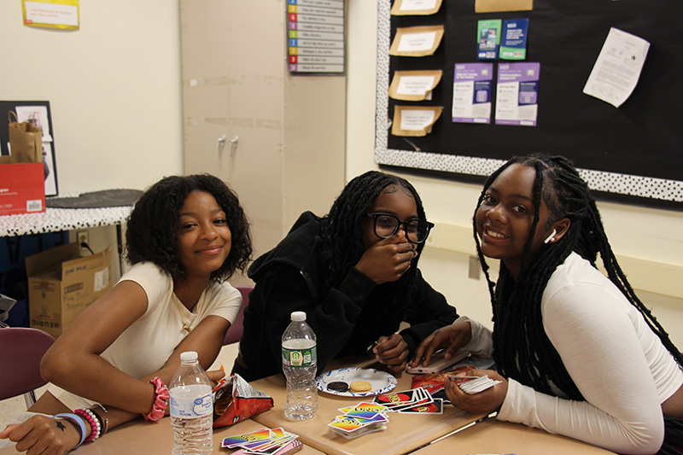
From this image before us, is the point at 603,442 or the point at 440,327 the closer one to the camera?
the point at 603,442

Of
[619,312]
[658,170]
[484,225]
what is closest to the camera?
[619,312]

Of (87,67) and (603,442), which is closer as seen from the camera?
(603,442)

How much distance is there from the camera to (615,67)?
2.72 metres

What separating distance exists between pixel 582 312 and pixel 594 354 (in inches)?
3.6

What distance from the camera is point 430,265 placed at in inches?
143

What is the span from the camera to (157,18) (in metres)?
4.22

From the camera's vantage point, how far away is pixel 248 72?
3.85 m

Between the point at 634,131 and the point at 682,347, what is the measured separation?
98cm

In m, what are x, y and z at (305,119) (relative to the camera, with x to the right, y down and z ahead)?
(-0.23, -0.67, 3.81)

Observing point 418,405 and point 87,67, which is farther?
point 87,67

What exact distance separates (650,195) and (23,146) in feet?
9.95

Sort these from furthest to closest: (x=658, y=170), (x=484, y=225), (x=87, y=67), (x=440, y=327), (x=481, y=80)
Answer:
(x=87, y=67) → (x=481, y=80) → (x=658, y=170) → (x=440, y=327) → (x=484, y=225)

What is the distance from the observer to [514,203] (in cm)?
146

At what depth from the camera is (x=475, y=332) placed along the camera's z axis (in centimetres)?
181

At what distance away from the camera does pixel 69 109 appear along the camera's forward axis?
3.96 m

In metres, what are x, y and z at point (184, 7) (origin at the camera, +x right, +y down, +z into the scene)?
(-1.08, -1.52, 4.21)

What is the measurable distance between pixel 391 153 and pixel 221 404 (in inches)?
101

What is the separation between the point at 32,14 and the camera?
12.2 feet

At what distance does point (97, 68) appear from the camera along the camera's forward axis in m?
4.04

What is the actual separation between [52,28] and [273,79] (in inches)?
56.8

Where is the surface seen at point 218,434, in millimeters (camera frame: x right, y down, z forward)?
(-268, 451, 1331)

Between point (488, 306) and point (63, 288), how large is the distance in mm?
2335
